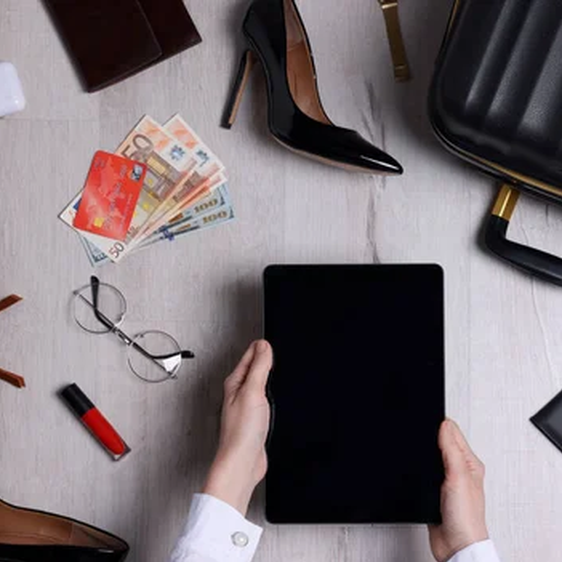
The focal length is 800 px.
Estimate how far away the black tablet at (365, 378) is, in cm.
98.8
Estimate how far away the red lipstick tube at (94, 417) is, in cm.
103.8
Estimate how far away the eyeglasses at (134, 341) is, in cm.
105.6
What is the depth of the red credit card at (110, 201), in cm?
105.7
